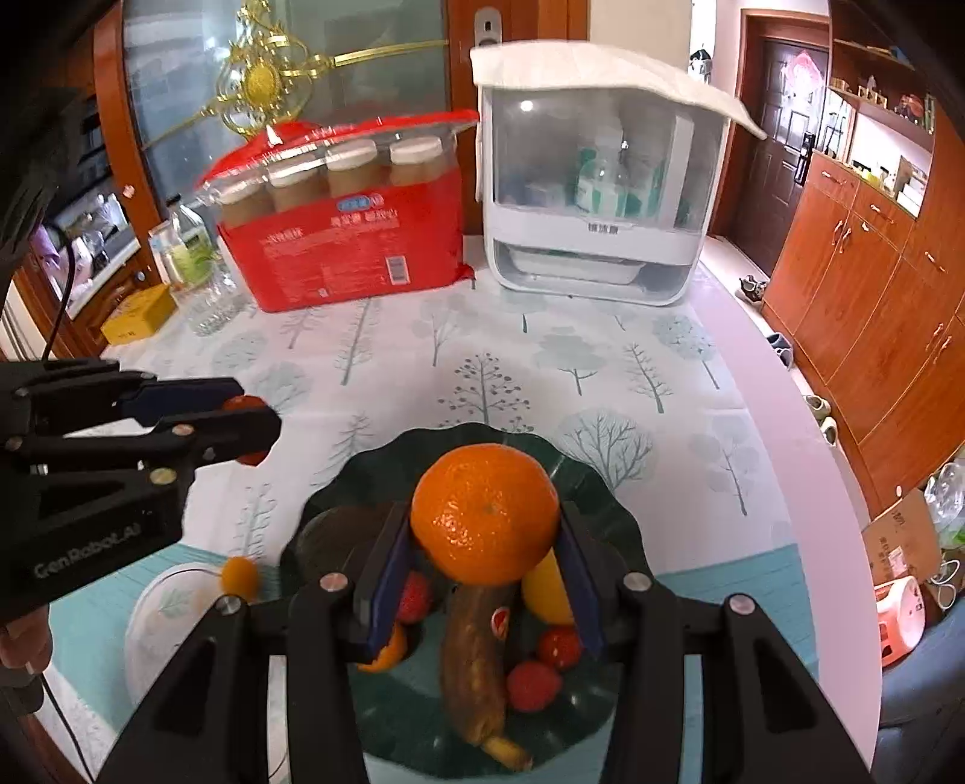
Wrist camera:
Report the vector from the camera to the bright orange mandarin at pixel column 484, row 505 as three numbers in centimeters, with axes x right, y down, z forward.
(0.0, 2.5, 10.2)

